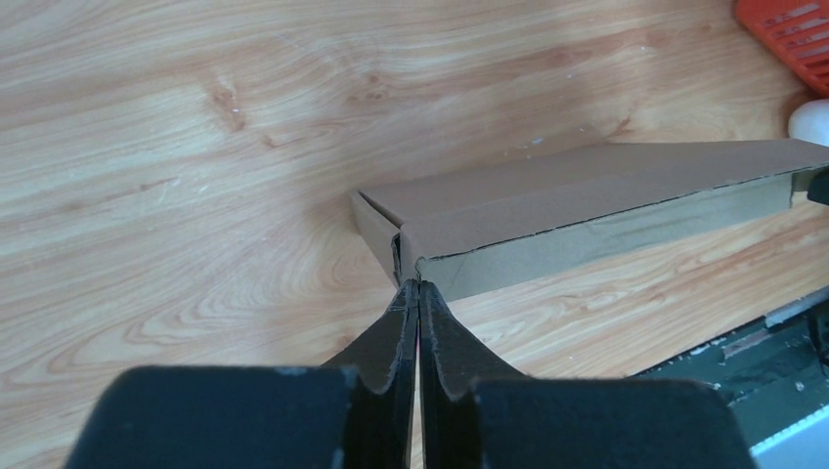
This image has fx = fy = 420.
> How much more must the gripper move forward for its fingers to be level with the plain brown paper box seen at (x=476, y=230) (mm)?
22 mm
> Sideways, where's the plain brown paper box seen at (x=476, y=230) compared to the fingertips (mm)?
Right by 22 mm
